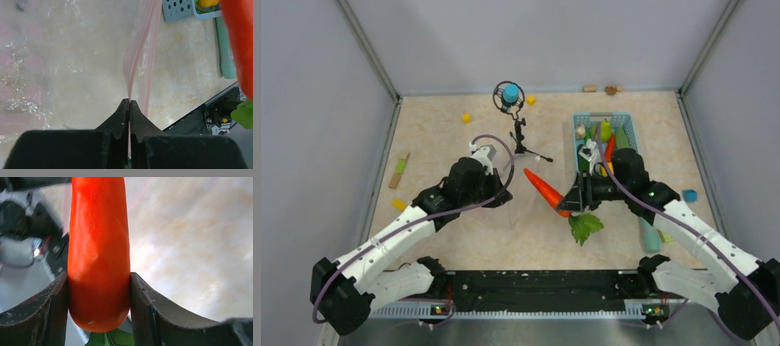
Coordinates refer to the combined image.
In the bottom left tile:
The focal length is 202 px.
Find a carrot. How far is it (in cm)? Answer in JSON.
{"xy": [98, 227], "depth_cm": 12.4}
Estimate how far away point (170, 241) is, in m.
0.318
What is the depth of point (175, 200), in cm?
31.8
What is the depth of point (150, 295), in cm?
9.8
